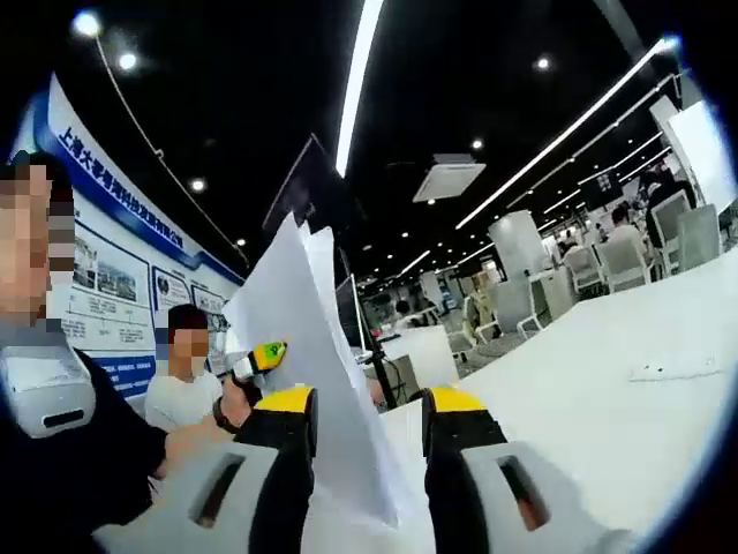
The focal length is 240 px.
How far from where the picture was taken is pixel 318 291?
21.2 cm

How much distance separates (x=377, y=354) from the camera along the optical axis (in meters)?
0.832

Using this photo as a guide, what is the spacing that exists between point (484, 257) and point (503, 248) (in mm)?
1007

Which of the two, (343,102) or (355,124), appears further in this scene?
(355,124)

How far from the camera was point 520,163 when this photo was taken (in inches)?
133.96

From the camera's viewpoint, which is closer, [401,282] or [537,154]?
[537,154]

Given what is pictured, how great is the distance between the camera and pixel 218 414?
294 millimetres

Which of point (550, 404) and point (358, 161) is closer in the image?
point (550, 404)

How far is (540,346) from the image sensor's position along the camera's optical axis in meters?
0.552

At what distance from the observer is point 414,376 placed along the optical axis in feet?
6.295

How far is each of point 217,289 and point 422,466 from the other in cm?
356.9

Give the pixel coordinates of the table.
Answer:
(600,404)

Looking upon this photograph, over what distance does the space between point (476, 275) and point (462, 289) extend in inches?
20.23

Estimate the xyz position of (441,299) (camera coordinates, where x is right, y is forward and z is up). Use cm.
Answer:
(158.8, 522.0, -42.7)

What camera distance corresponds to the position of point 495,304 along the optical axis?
2442 mm

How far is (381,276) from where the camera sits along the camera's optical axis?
5.327 metres

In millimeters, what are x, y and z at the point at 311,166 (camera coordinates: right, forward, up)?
(-192, 734, 379)

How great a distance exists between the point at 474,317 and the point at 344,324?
77.66 inches
